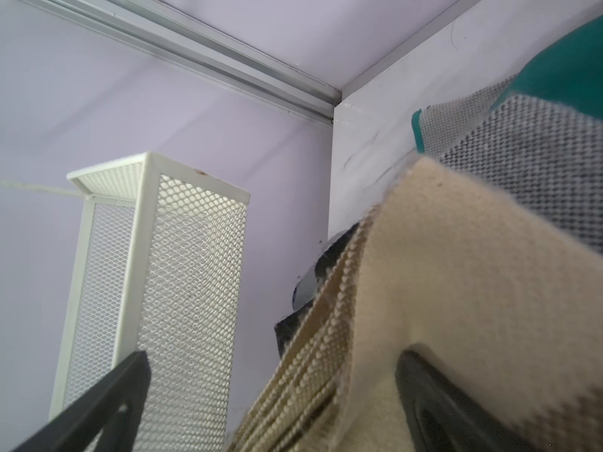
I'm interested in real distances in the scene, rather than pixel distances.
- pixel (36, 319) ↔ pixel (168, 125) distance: 0.202 m
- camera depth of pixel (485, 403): 0.067 m
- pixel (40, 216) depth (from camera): 0.195 m
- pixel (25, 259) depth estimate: 0.189 m
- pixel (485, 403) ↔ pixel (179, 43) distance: 0.329 m
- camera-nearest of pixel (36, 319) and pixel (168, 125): Pixel (36, 319)
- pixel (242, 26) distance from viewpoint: 0.255 m
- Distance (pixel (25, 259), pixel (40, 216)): 0.035 m
